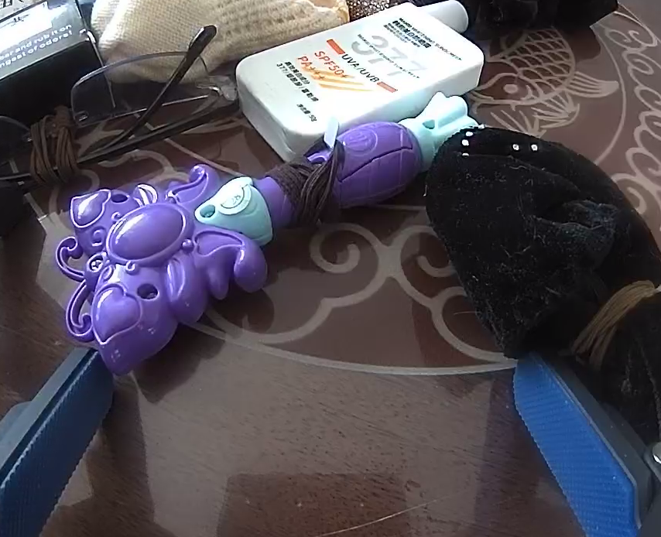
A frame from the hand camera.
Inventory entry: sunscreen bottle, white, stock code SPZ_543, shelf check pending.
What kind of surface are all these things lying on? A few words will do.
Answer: A dark brown patterned tabletop
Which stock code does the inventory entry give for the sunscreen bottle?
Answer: The stock code given for the sunscreen bottle is SPZ_543.
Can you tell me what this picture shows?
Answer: A gripper with blue-padded jaws is over a dark patterned table holding a purple and mint-green toy, a white SPF50 sunscreen bottle, a pair of glasses, a black velvety item and a few other things.
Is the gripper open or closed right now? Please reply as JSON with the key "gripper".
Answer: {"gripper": "open"}
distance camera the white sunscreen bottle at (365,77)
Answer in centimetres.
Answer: Roughly 14.9 cm from the viewpoint.
